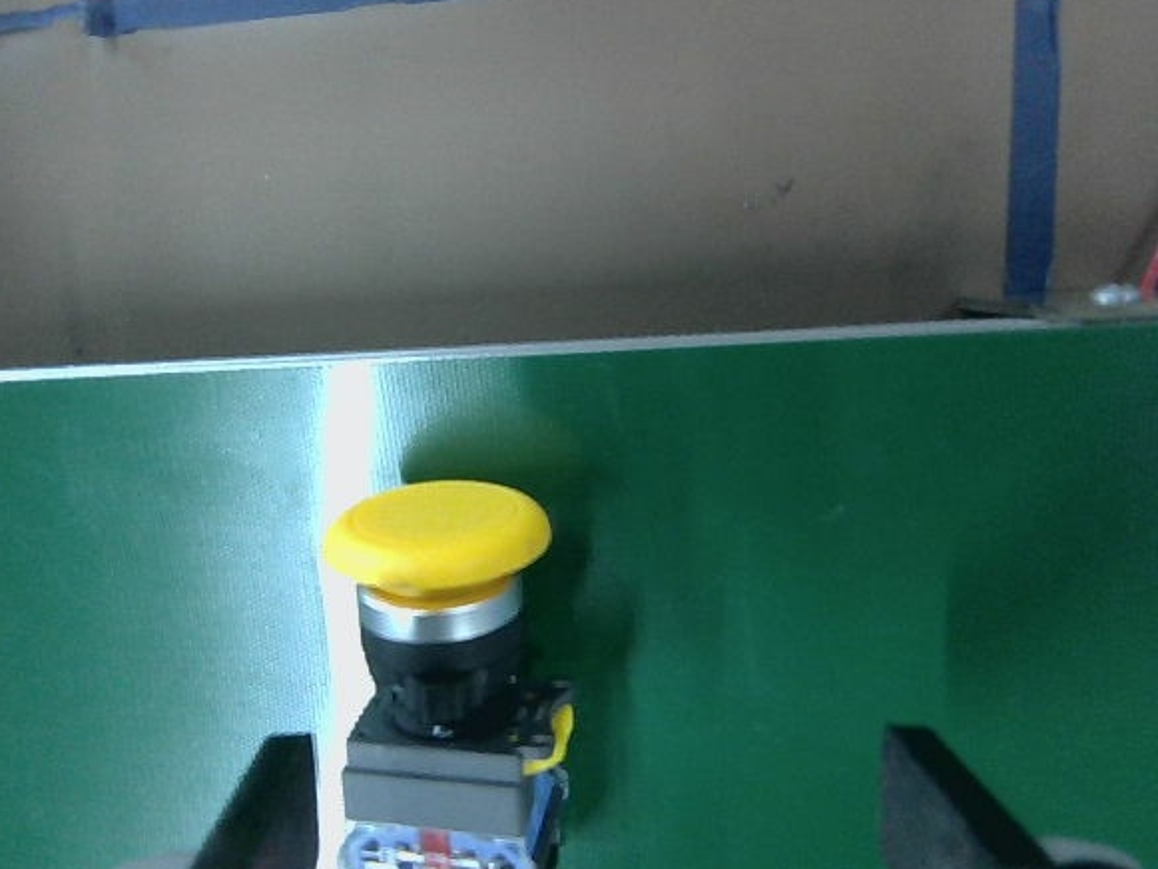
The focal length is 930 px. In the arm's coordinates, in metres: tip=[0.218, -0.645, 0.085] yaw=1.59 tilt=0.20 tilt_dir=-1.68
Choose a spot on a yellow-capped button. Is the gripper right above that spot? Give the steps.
Yellow-capped button: pixel (437, 545)
Spot straight below the gripper: (607, 699)
Gap right in the picture ≈ -0.024 m
Gap up in the picture ≈ 0.036 m
Picture right, in the arm's axes = (cos(yaw), sin(yaw)) = (cos(1.59), sin(1.59)) = (-0.019, 1.000)
Picture up, in the arm's axes = (-sin(yaw), cos(yaw)) = (-1.000, -0.019)
Move = gap right · picture right + gap up · picture up = -0.024 · (-0.019, 1.000) + 0.036 · (-1.000, -0.019) = (-0.036, -0.025) m
New position = tip + move = (0.218, -0.645) + (-0.036, -0.025) = (0.182, -0.670) m
Distance to move = √((-0.036)² + (-0.025)²) = 0.044 m
Lined up (within 0.02 m)? 0.044 ≥ 0.02, so no
